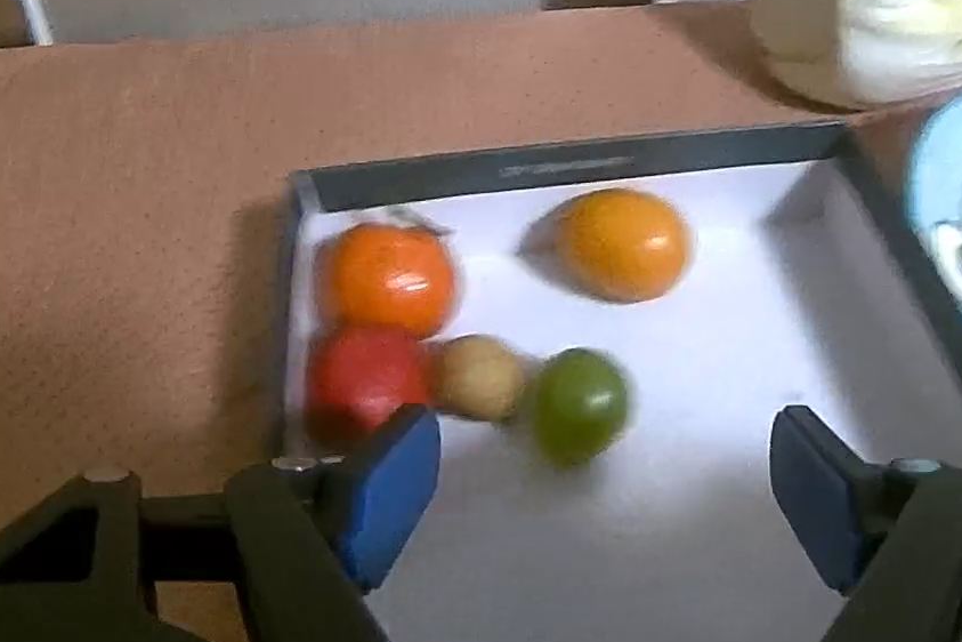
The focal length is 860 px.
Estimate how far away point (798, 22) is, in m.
0.307
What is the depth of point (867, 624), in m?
0.068
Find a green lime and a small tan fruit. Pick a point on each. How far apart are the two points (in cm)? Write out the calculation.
Green lime: at (580, 392), depth ~ 20.0 cm
Small tan fruit: at (478, 376), depth ~ 20.6 cm
Difference across the image ~ 2.5 cm
Depth difference = 20.6 - 20.0 = 0.6 cm
Total distance = sqrt(difference across the image**2 + depth difference**2) = sqrt(2.5**2 + 0.6**2) = 2.6 cm
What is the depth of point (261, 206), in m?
0.272
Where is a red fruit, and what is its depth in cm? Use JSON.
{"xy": [364, 371], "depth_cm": 19.4}
